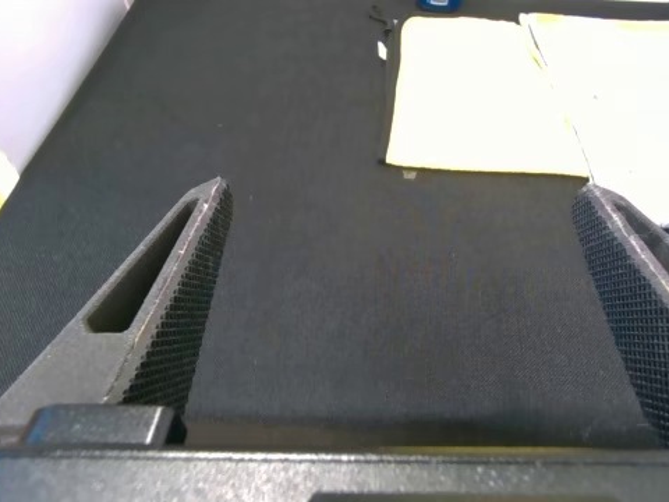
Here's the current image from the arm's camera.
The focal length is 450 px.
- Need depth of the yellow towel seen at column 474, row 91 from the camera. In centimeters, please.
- 49.9 cm
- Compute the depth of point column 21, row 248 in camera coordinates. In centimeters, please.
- 37.6 cm
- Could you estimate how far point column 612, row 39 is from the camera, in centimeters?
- 55.6 cm
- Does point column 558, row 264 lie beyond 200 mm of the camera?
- yes
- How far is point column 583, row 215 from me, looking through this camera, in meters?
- 0.119 m
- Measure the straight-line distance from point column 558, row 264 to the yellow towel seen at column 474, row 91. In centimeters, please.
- 23.6 cm
